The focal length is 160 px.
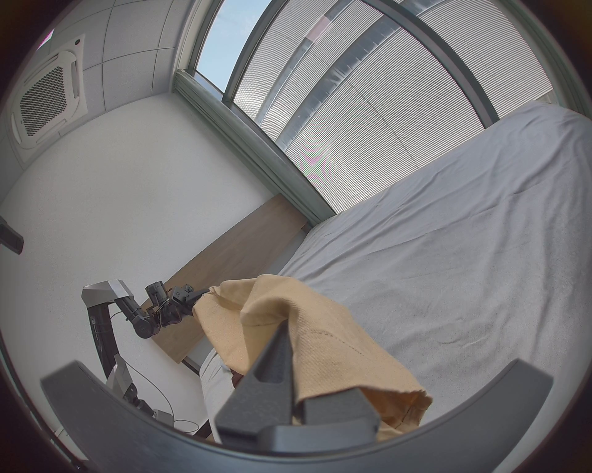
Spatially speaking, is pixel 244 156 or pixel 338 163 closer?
pixel 338 163

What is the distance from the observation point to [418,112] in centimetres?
67.5

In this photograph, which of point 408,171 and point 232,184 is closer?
point 408,171

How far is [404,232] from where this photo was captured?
1.507 ft

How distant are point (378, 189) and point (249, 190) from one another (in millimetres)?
1124

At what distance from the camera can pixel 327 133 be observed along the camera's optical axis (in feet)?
3.558

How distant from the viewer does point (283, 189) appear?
1.431 meters

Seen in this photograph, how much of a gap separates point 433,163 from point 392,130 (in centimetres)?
37.1

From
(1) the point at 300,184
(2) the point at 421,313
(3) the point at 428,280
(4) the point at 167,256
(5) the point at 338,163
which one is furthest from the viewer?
(1) the point at 300,184

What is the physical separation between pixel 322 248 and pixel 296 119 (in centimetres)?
107.2

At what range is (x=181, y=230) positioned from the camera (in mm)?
988

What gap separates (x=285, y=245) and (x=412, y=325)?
114.1 centimetres

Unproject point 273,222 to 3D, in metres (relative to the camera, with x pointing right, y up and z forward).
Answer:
(-0.183, 0.125, 1.360)

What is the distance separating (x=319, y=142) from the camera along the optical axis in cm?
116.6

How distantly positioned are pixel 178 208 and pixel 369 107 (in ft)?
5.026

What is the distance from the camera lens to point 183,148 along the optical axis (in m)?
1.178

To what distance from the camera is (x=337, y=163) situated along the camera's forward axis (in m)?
1.192

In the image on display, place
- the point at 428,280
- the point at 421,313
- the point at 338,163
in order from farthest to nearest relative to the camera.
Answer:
the point at 338,163 → the point at 428,280 → the point at 421,313

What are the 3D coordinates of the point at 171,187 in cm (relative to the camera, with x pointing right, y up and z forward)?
(-97.4, 39.2, 103.7)

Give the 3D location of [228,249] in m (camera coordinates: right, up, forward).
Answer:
(-0.471, -0.092, 1.072)

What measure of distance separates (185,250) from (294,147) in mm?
1206

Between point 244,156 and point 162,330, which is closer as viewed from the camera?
point 162,330

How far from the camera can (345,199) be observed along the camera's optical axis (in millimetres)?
1336
